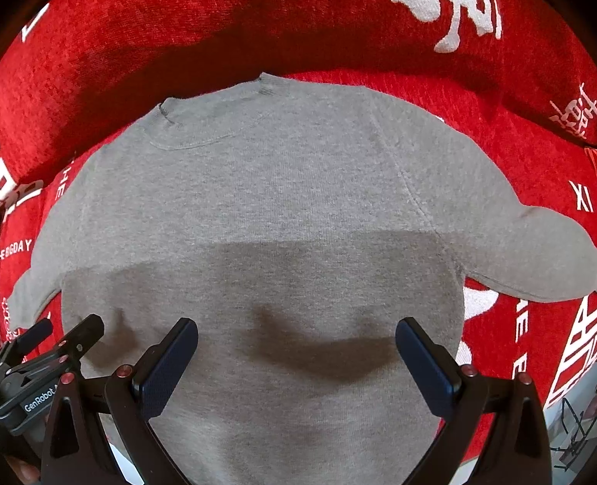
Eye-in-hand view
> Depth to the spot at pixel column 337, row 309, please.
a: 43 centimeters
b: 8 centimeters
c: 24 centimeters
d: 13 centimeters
d
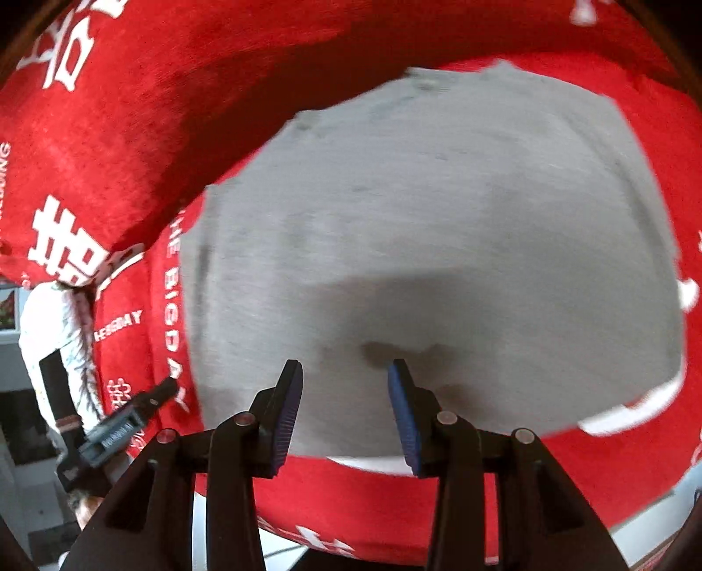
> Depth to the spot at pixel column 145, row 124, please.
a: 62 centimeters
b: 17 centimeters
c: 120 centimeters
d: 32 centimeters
b
